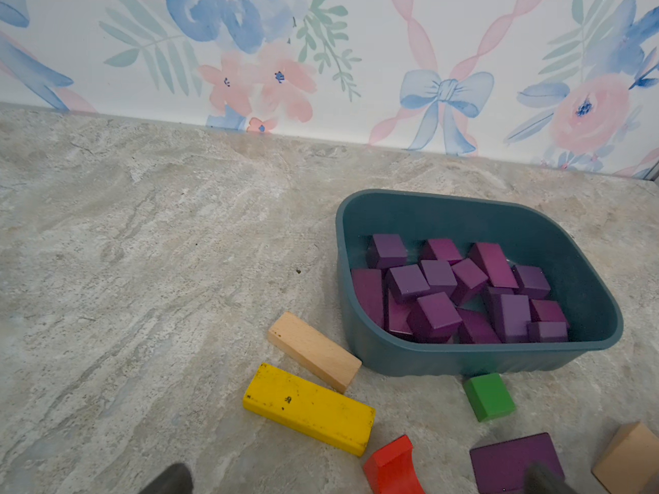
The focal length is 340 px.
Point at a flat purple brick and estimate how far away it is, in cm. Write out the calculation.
Location: (503, 460)
Opposite edges: (475, 476), (558, 458)
Apparent size = √((558 − 475)² + (476 − 458)²) = 85 px
Physical size ≈ 5.6 cm
Distance = focal length × physical size / apparent size = 340 × 5.6 / 85 = 22.4 cm
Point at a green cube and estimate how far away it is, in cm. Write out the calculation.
Location: (487, 395)
Opposite edges: (470, 405), (506, 388)
Apparent size = √((506 − 470)² + (405 − 388)²) = 40 px
Physical size ≈ 3.2 cm
Distance = focal length × physical size / apparent size = 340 × 3.2 / 40 = 27.2 cm
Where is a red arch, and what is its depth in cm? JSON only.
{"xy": [397, 490], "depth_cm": 22.0}
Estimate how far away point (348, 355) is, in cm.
26.7
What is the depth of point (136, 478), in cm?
20.5
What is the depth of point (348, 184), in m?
0.43
